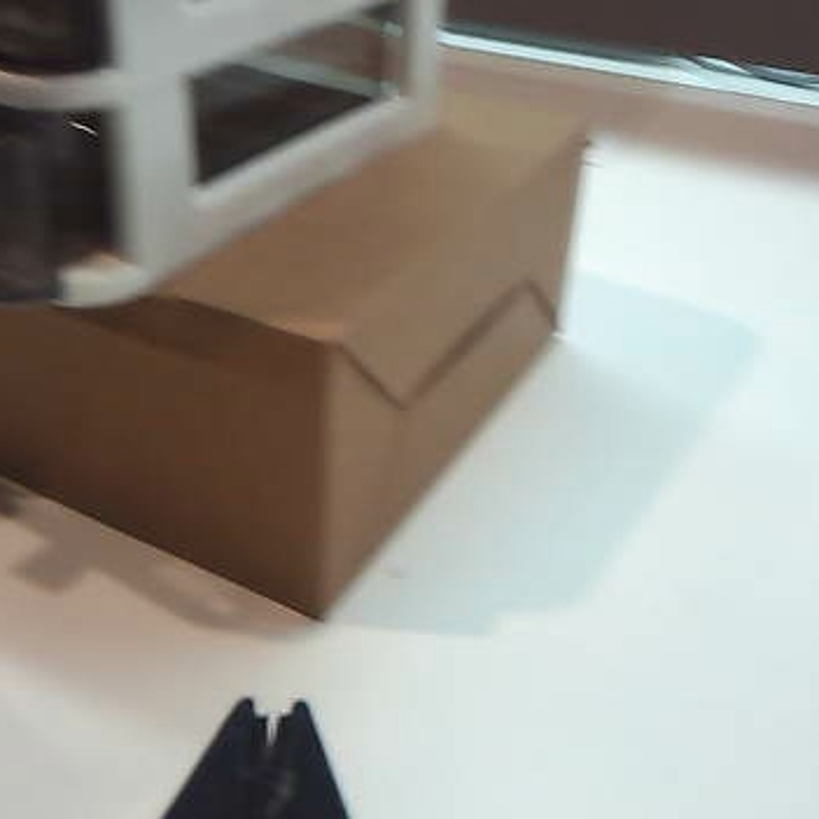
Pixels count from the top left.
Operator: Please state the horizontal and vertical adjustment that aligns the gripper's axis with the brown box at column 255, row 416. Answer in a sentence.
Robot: The in-plane displacement from the gripper axis to the brown box at column 255, row 416 amounts to 2.4cm left and 7.5cm down.
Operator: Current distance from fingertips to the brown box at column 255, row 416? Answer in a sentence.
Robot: The brown box at column 255, row 416 sits 17.1cm from the gripper's fingertips.
